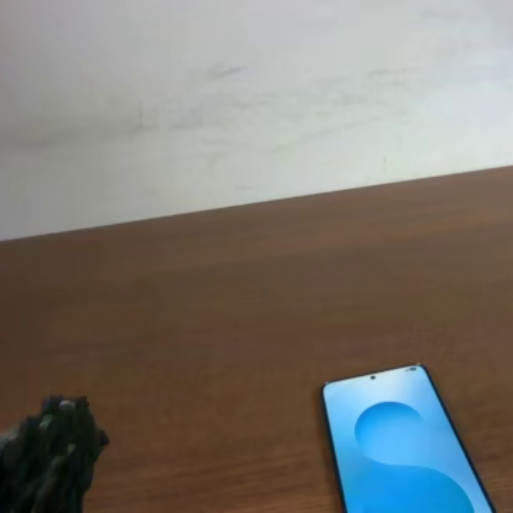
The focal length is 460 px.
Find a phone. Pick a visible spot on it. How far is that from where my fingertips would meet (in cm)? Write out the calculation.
Where the fingertips would meet: at (311, 421), depth ≈ 9.5 cm
Phone: at (402, 460), depth ≈ 26.5 cm
Ahead = object depth - fingertip depth = 26.5 - 9.5 = 17.0 cm
Right of the fingertips ≈ 5.1 cm
Down from the fingertips ≈ 8.3 cm
Distance = √(ahead² + right² + down²) = √(17.0² + 5.1² + 8.3²) = 19.6 cm
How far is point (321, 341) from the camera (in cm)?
37.0
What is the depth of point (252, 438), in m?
0.30
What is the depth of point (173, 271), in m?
0.49
